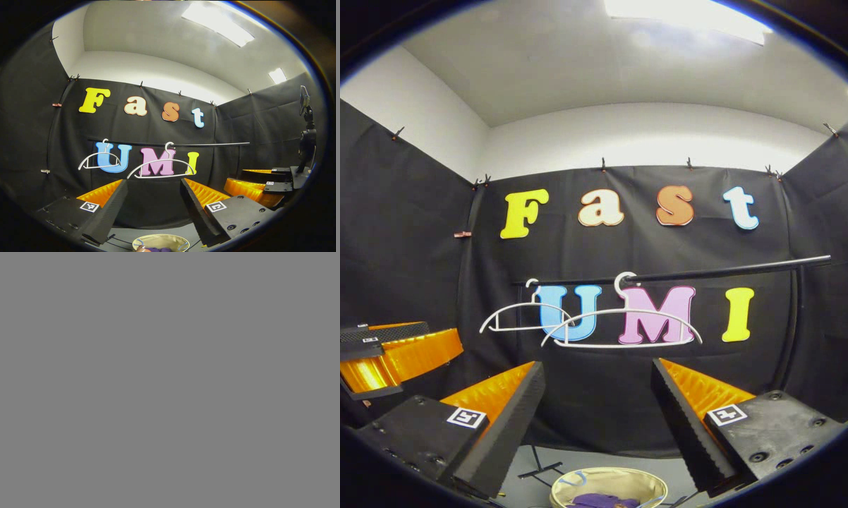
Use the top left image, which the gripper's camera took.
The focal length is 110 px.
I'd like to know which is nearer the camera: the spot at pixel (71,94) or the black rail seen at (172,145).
the black rail seen at (172,145)

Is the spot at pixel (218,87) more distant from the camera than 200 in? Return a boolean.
false

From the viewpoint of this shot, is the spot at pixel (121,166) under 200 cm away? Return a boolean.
true

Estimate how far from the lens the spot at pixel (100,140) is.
59 cm

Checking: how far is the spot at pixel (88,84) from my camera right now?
95 cm

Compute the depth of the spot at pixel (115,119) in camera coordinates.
97 cm

